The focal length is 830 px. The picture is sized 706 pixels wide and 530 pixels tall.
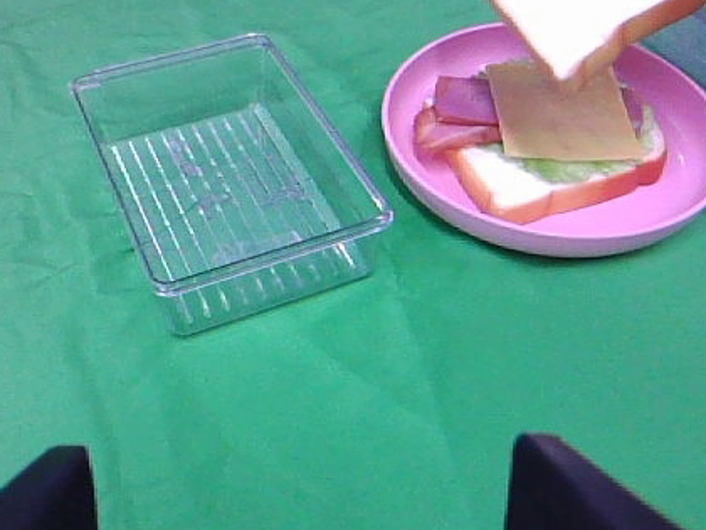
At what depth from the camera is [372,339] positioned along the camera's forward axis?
0.447m

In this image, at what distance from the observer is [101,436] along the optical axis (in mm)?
399

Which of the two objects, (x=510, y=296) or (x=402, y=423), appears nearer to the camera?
(x=402, y=423)

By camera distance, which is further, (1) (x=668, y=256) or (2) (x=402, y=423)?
(1) (x=668, y=256)

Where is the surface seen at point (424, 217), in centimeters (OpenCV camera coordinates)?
(4.3, -2.9, 51.1)

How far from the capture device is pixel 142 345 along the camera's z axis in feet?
1.431

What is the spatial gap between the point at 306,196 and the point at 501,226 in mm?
122

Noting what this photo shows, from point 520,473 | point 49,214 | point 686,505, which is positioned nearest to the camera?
point 520,473

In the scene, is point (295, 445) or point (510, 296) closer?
point (295, 445)

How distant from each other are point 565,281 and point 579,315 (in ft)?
0.079

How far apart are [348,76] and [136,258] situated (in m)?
0.221

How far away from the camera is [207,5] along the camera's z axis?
25.95 inches

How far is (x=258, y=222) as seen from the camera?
499 millimetres

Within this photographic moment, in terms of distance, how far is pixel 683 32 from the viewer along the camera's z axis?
615 mm

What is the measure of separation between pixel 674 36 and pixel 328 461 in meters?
0.421

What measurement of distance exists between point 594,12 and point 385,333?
187mm

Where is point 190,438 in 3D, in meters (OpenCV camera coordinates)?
(-0.079, 0.085, 0.401)

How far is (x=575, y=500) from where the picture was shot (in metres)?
0.098

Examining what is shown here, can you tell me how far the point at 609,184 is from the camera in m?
0.512

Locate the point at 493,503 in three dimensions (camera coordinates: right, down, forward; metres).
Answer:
(0.065, 0.110, 0.388)

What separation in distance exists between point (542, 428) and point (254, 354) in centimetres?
15.0

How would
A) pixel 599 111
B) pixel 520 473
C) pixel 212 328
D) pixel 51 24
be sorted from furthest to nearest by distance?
pixel 51 24 > pixel 599 111 > pixel 212 328 > pixel 520 473

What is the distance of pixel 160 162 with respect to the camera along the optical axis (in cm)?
53.3
